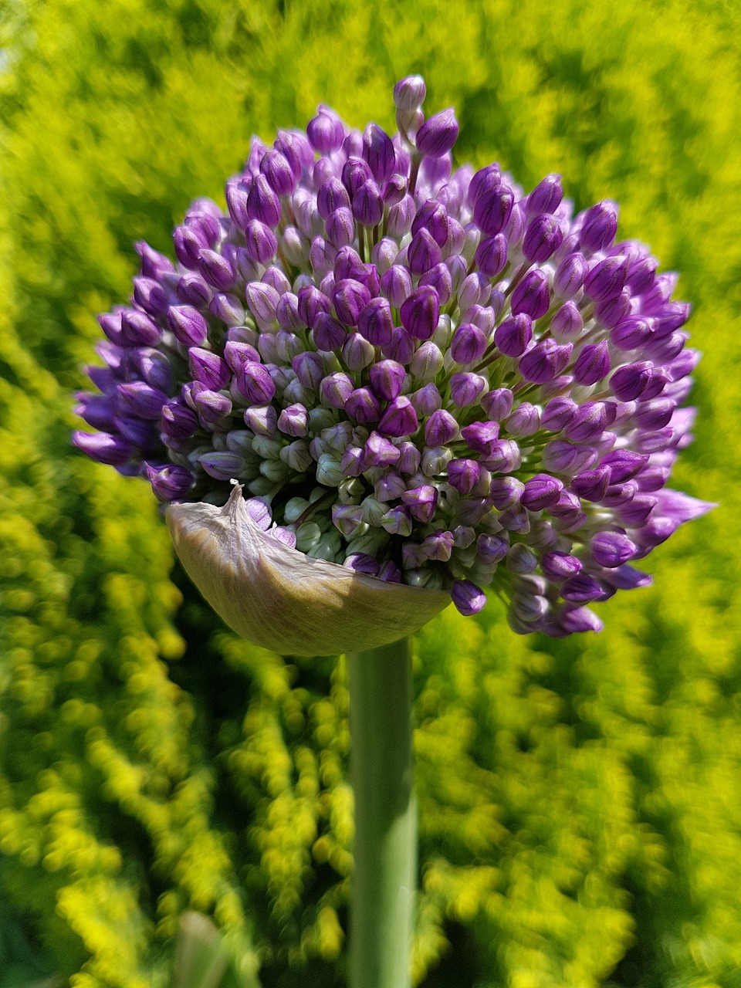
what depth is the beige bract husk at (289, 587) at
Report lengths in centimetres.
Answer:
11.1
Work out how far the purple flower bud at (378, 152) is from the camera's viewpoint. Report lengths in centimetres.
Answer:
12.7
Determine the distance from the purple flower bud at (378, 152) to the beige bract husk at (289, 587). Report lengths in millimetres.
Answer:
56
